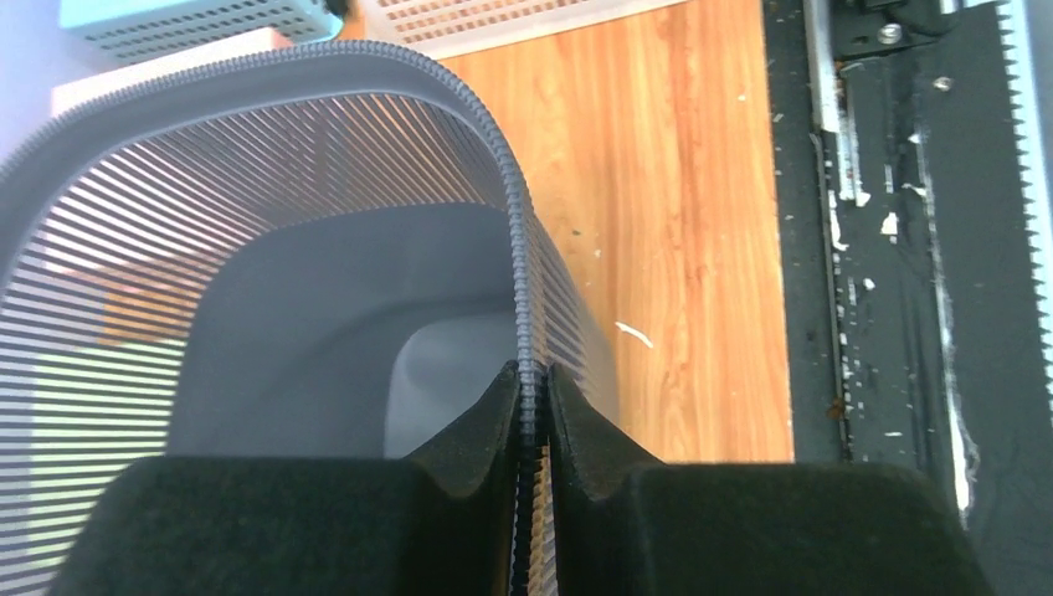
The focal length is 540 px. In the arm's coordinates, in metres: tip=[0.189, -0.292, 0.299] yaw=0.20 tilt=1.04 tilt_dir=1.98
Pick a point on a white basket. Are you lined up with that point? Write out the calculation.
White basket: pixel (447, 27)
Spot straight below the gripper: (656, 374)
Error right in the picture ≈ -0.176 m
Error up in the picture ≈ 0.304 m
Picture right, in the arm's axes = (cos(yaw), sin(yaw)) = (cos(0.20), sin(0.20)) = (0.980, 0.199)
Picture up, in the arm's axes = (-sin(yaw), cos(yaw)) = (-0.199, 0.980)
Move = error right * picture right + error up * picture up = -0.176 * (0.980, 0.199) + 0.304 * (-0.199, 0.980) = (-0.233, 0.263) m
Goal = tip + move = (0.189, -0.292) + (-0.233, 0.263) = (-0.044, -0.029) m
Distance to move = sqrt((-0.233)^2 + 0.263^2) = 0.351 m
Lined up (within 0.02 m)? 0.351 >= 0.02, so no
